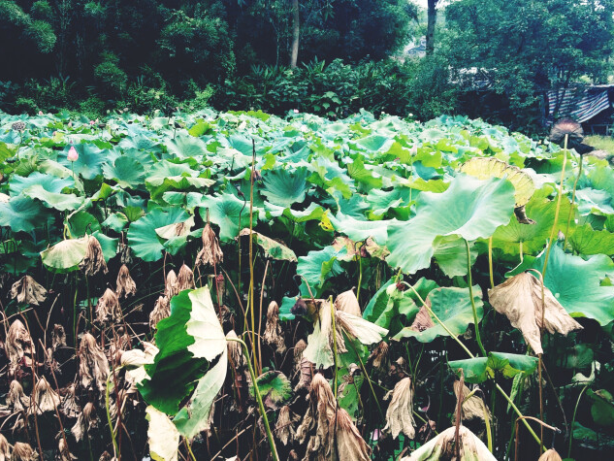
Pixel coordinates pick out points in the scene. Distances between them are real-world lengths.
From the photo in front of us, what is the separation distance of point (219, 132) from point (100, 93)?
1068 cm

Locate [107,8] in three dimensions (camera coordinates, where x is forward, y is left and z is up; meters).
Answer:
(13.82, 5.39, 5.98)

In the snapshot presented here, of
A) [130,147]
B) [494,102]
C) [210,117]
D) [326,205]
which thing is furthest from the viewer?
[494,102]

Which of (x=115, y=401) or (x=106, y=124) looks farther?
(x=106, y=124)

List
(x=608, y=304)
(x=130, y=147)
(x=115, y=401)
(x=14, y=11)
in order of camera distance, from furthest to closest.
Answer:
(x=14, y=11), (x=130, y=147), (x=115, y=401), (x=608, y=304)

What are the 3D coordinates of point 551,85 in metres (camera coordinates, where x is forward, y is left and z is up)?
(14.40, -6.72, 3.98)

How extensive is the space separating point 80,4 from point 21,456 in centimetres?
1448

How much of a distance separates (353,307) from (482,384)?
1.23ft

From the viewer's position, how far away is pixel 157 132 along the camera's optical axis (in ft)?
12.6

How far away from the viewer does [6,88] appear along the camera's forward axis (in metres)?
11.7

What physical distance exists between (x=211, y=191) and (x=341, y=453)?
1.29 m

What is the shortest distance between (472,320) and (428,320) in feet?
0.31

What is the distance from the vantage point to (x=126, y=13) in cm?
1410

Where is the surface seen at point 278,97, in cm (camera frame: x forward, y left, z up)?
(1358, 75, 349)

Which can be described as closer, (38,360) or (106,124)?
(38,360)

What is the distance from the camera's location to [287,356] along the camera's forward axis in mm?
1483

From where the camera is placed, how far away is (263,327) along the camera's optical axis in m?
1.56

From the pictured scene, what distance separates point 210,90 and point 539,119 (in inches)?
348

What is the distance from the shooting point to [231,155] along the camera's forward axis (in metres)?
2.21

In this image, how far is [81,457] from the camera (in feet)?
6.03

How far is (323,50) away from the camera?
17627 millimetres

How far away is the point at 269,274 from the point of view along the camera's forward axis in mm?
1593
